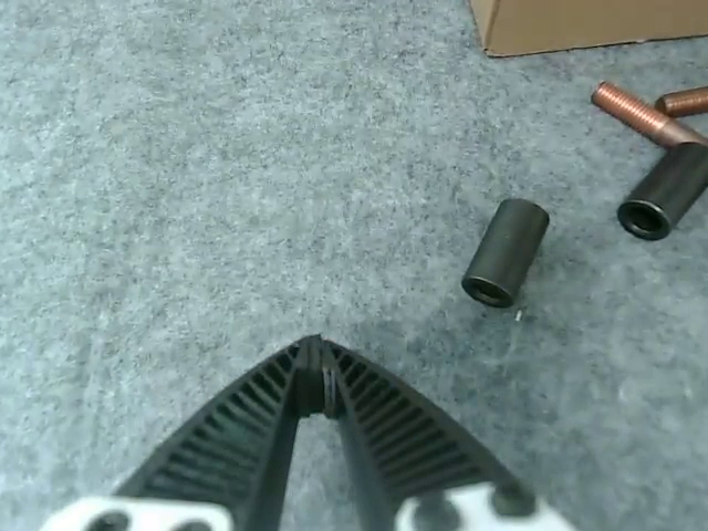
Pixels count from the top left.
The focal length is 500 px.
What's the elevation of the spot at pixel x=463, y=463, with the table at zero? 2.9 in
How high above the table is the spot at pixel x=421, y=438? 2.8 in
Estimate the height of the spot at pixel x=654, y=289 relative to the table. 0.0 in
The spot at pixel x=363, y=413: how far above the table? 2.5 in
